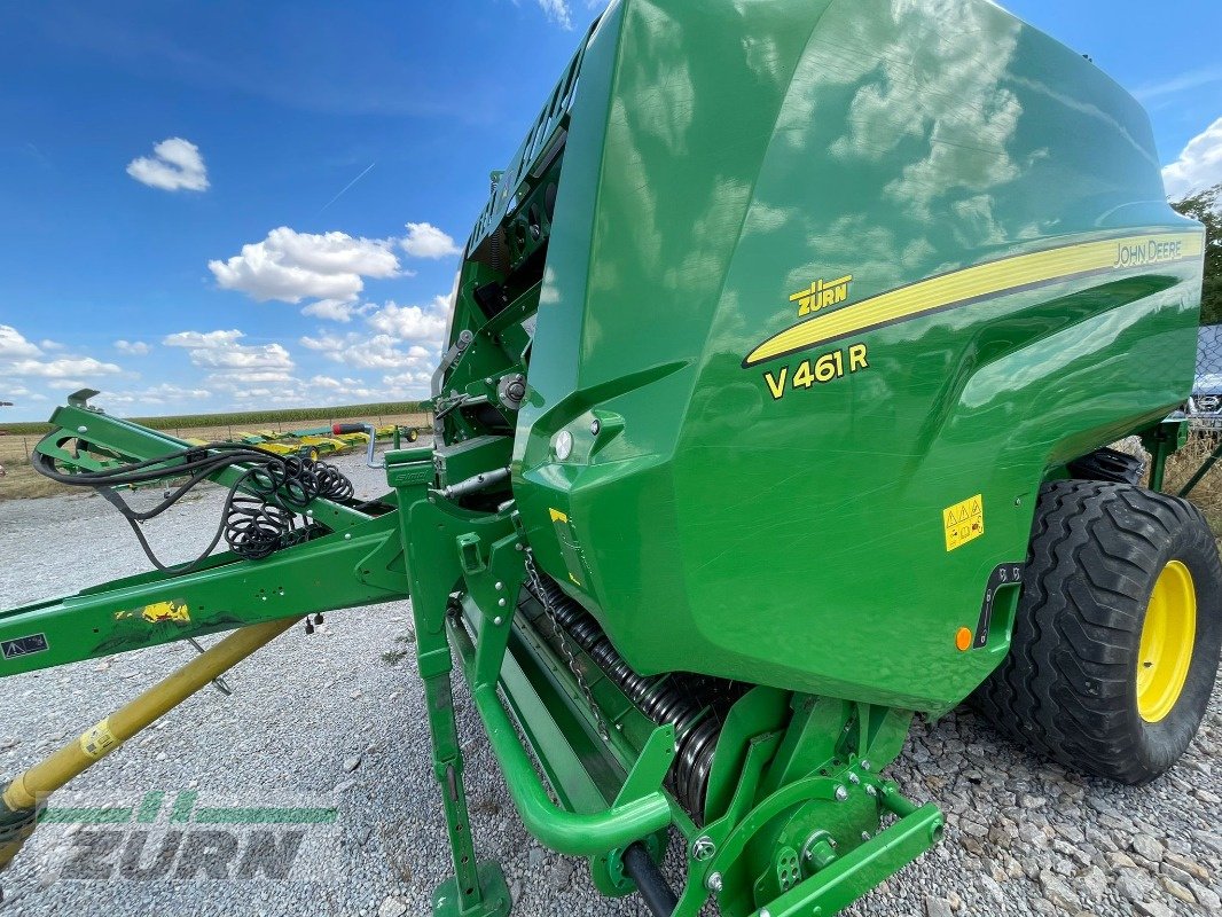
Input: What's the physical length of the yellow wheel rim?
Output: Approximately 0.56 metres.
Input: Find the distance between the yellow wheel rim and the camera.
Output: Approximately 2.29 metres.
Input: How far apart, point to point, are the black hose at (244,499) and the yellow wheel rim at (1166,642)?
Output: Approximately 3.04 metres.
